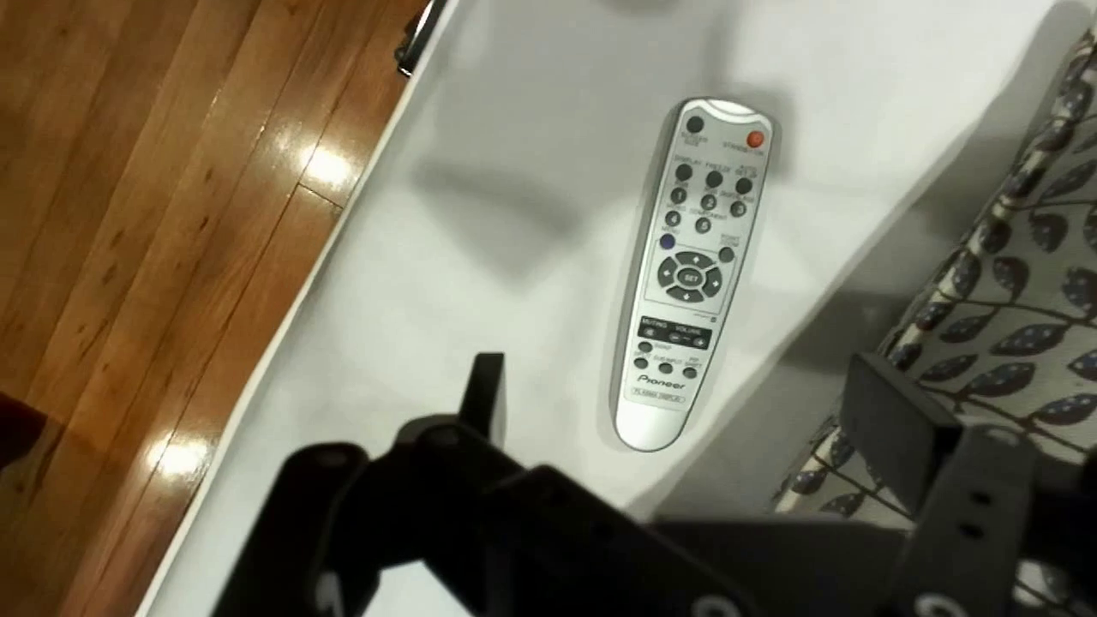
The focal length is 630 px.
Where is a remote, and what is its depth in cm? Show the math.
Pixel: (714, 151)
Opposite edges: (642, 450), (726, 100)
Apparent size = √((726 − 642)² + (450 − 100)²) = 360 px
Physical size ≈ 17.4 cm
Depth = focal length × physical size ÷ apparent size = 630 × 17.4 ÷ 360 = 30.4 cm
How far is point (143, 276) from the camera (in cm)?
89.9
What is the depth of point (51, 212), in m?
0.881
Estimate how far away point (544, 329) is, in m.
0.309
